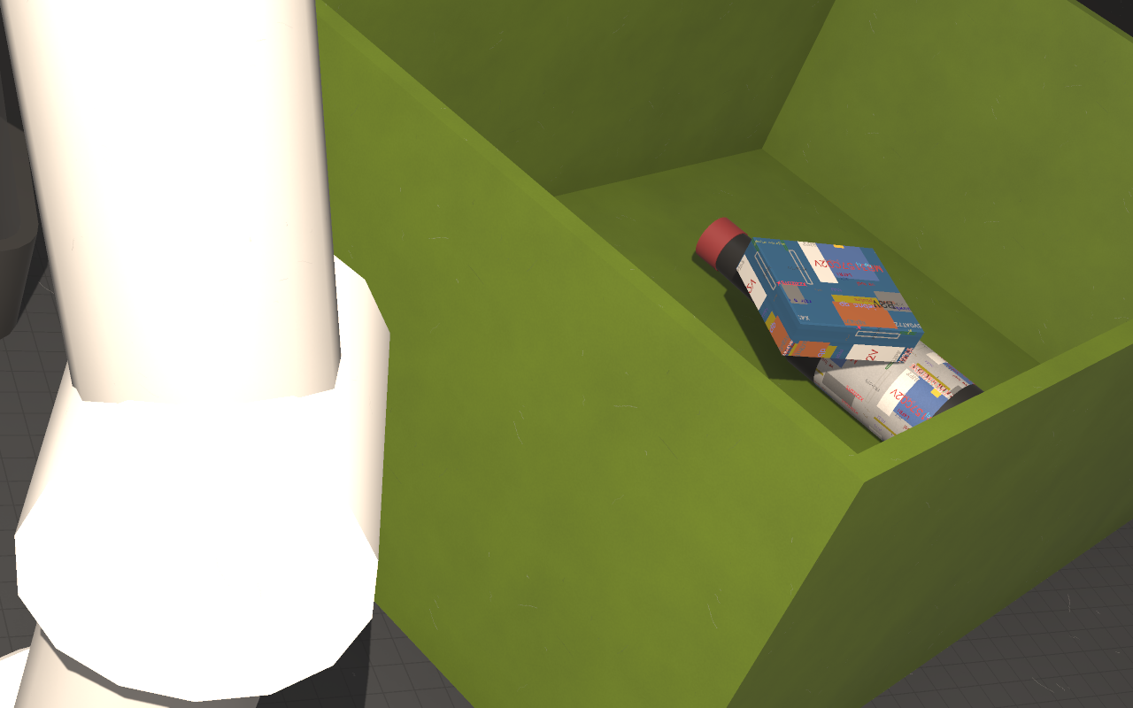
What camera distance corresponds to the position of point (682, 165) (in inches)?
48.36

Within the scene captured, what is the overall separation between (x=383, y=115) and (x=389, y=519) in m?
0.179

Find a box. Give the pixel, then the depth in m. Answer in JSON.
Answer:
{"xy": [828, 301], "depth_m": 0.976}

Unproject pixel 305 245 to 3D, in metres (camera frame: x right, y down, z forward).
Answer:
(-0.070, -0.029, 0.468)

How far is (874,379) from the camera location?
101.0cm

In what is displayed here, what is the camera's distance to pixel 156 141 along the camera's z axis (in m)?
0.424

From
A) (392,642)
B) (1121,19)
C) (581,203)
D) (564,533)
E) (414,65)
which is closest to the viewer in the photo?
(564,533)

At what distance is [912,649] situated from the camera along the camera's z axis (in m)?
0.842

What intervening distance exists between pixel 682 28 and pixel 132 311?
708mm

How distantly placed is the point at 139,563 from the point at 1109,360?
17.37 inches

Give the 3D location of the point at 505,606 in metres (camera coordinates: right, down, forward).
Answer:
(-0.025, 0.106, 0.725)

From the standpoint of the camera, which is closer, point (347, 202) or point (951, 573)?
point (347, 202)

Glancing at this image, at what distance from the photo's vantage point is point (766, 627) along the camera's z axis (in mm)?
635

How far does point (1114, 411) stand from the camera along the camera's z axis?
82.3cm

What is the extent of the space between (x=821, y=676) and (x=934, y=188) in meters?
0.559

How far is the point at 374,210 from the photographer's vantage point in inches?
28.52

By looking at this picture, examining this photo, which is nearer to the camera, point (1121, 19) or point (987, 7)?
point (987, 7)

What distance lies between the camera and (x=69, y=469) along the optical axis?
464mm
